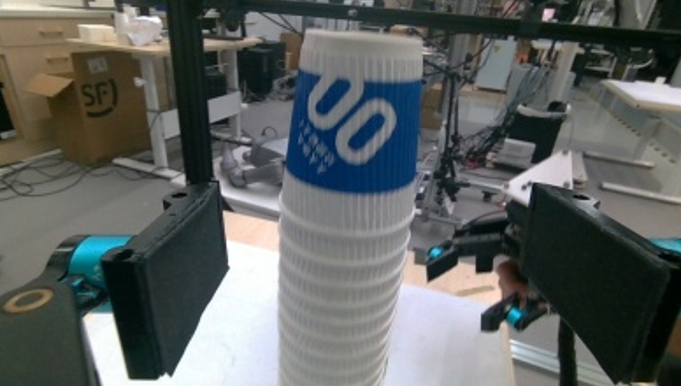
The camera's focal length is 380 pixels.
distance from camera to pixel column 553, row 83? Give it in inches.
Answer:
108.2
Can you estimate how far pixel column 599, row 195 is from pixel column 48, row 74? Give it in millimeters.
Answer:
3550
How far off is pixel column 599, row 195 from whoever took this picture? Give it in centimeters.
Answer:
247.7
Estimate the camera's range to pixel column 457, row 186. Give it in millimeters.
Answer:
1948
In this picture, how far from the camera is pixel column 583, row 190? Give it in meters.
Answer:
2.521
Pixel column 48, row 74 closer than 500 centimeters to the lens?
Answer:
yes
